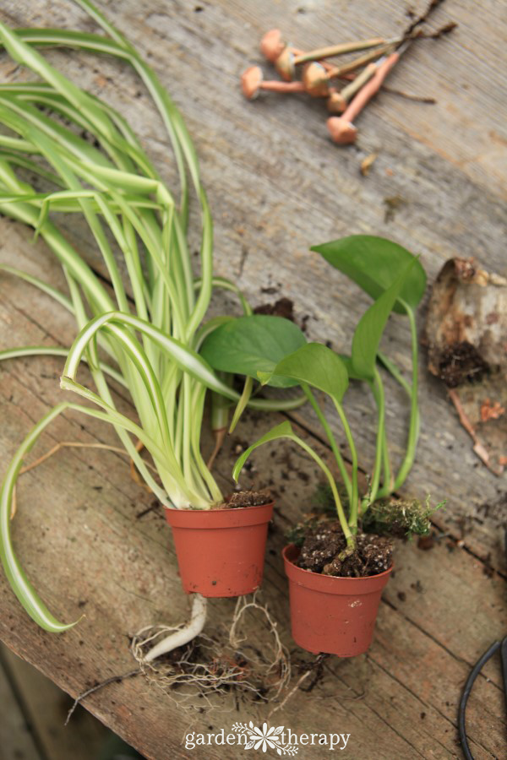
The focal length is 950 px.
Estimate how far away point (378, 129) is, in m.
0.55
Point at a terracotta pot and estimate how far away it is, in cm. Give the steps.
Pixel: (332, 609)
Edges: (285, 570), (372, 637)
Apparent span = sqrt((372 - 285)**2 + (637 - 570)**2) = 110 px
Physical span ~ 5.3 cm
Depth = focal length * physical span / apparent span = 950 * 5.3 / 110 = 45.8 cm
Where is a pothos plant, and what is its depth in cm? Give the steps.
Pixel: (362, 365)
Edges: (344, 555), (372, 238)
Apparent span = sqrt((372 - 344)**2 + (555 - 238)**2) = 318 px
Physical span ~ 16.2 cm
Depth = focal length * physical span / apparent span = 950 * 16.2 / 318 = 48.4 cm
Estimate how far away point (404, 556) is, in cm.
51.8
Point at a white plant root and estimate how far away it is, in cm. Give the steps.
Pixel: (177, 633)
Edges: (140, 662), (206, 610)
Apparent span = sqrt((206 - 140)**2 + (662 - 610)**2) = 84 px
Physical span ~ 4.3 cm
Depth = focal length * physical span / apparent span = 950 * 4.3 / 84 = 48.6 cm
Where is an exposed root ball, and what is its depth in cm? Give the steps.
Pixel: (218, 662)
Edges: (140, 667), (287, 657)
Apparent span = sqrt((287 - 140)**2 + (667 - 657)**2) = 147 px
Physical span ~ 7.8 cm
Depth = focal length * physical span / apparent span = 950 * 7.8 / 147 = 50.4 cm
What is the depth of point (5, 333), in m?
0.53
